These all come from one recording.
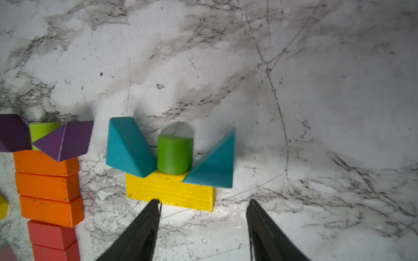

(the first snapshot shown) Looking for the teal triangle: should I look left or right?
Left.

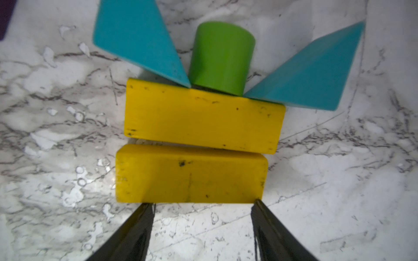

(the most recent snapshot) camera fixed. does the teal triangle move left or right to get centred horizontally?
Left.

